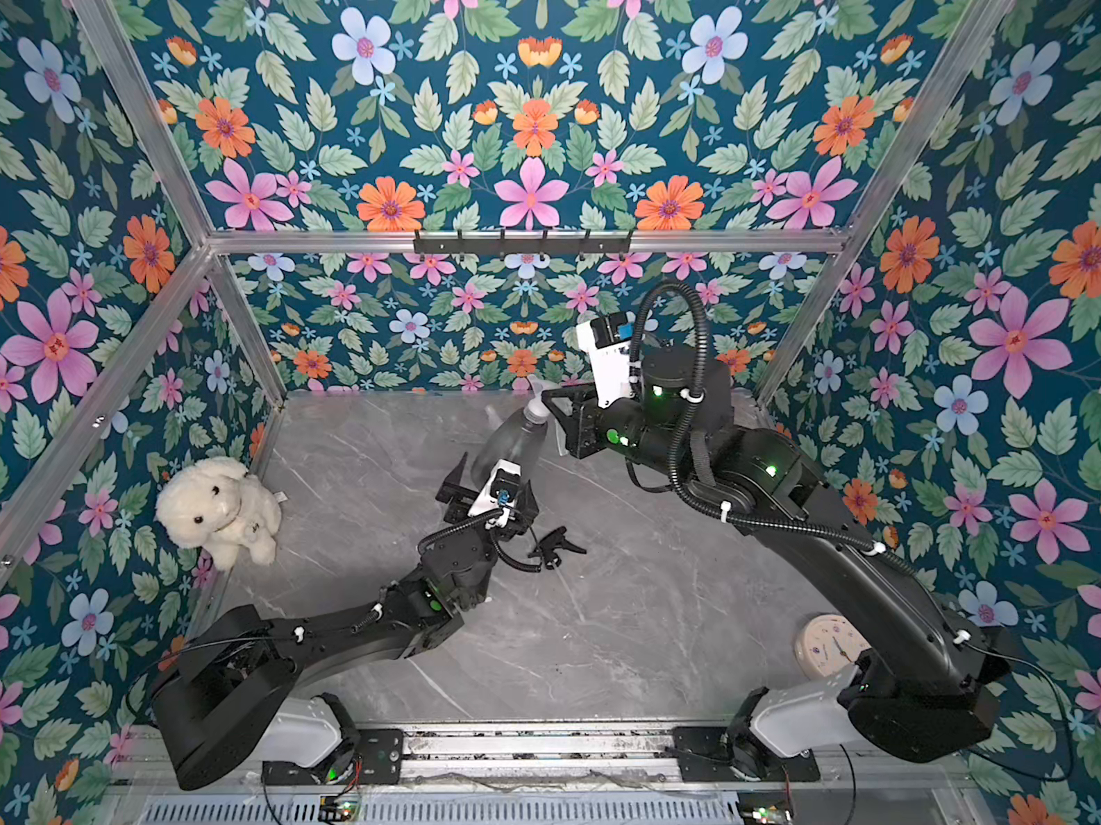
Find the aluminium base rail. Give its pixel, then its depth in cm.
(516, 757), 76.4 cm
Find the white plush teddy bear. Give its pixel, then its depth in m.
(214, 504), 0.835 m
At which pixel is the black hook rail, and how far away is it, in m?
(588, 245), 0.936 m
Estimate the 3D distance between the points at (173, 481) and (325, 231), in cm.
51.7
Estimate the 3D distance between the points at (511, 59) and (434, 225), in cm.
29.3
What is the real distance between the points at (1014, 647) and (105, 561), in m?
1.041
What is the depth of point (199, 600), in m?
0.957
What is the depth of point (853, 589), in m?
0.410
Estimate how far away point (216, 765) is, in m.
0.428
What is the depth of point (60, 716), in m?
0.665
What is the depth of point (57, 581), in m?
0.666
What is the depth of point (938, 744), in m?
0.410
